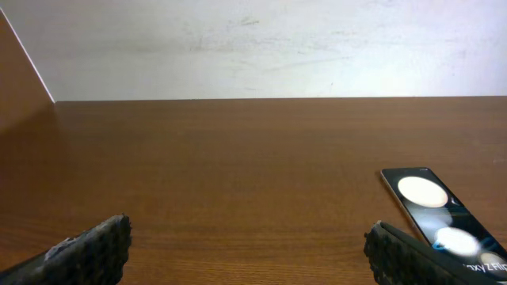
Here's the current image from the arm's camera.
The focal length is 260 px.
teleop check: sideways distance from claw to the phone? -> Right by 21.8 cm
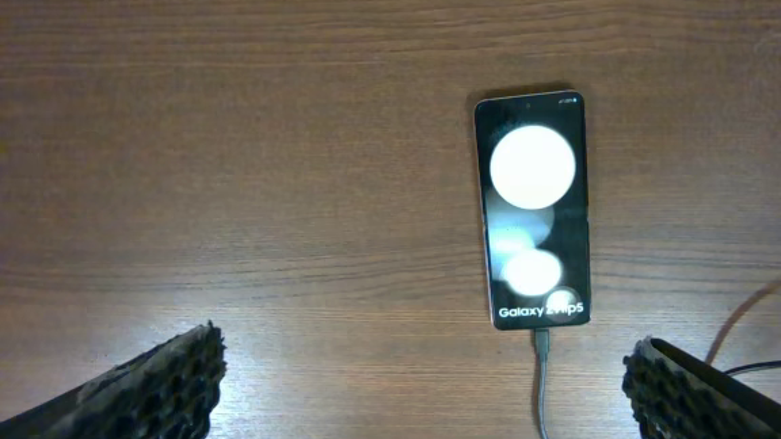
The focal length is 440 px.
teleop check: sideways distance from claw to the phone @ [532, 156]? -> Right by 6.4 cm
